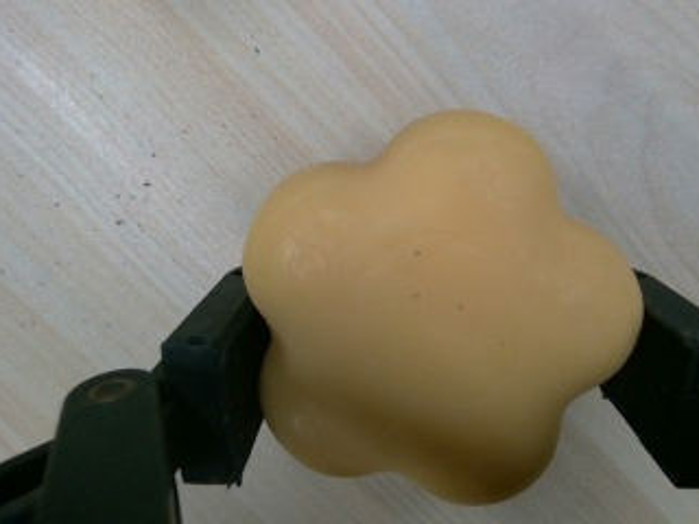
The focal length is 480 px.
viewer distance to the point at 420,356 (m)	0.068
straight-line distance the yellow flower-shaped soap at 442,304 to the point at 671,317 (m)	0.037
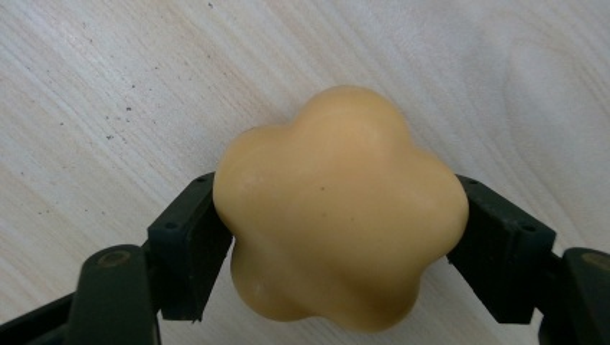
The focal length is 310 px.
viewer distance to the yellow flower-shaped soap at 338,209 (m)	0.067
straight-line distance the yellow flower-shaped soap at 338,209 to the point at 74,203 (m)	0.099
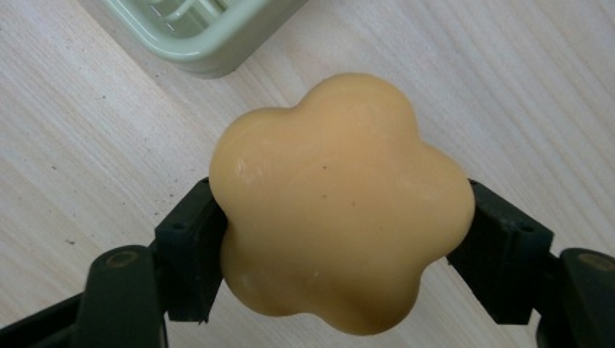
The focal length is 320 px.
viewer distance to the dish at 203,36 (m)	0.113
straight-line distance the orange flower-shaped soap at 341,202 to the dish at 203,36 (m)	0.084
